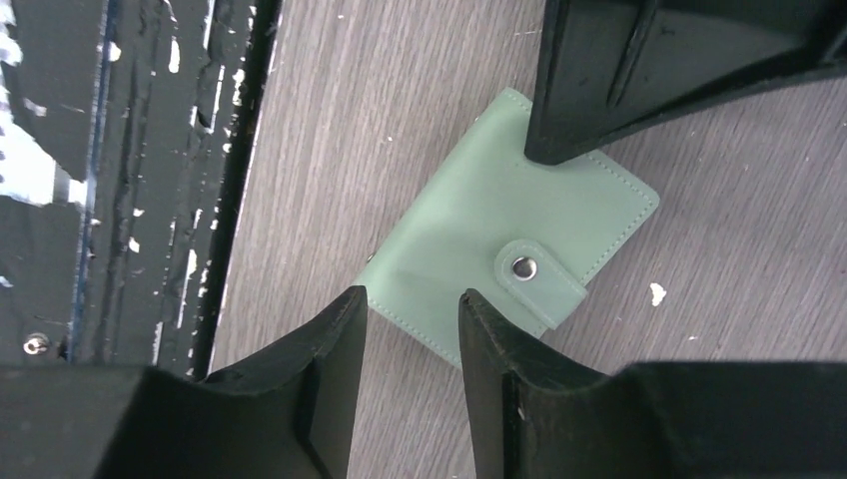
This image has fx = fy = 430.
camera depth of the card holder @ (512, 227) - 6.7 inches
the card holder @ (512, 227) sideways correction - right by 1.6 inches
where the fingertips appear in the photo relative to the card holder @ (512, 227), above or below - below
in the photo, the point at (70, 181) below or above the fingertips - above
